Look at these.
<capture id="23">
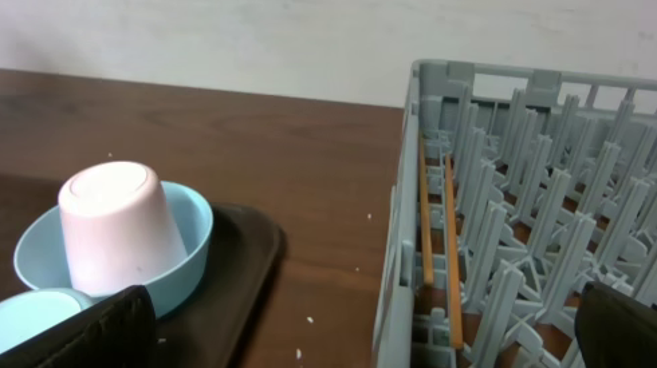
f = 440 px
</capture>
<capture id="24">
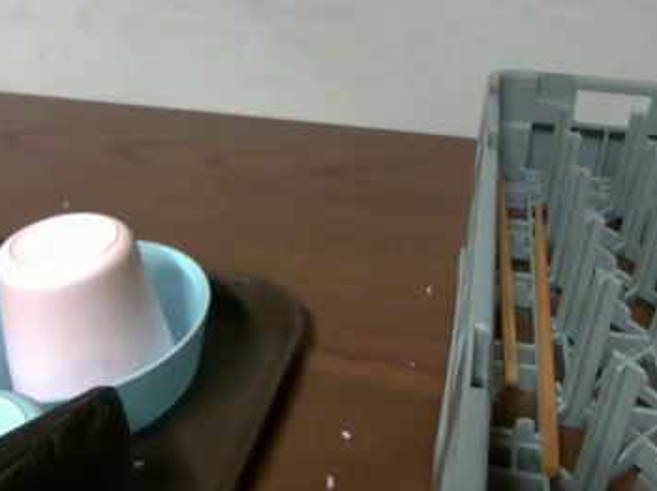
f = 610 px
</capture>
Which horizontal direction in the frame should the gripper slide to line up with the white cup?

Left

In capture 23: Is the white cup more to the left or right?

Left

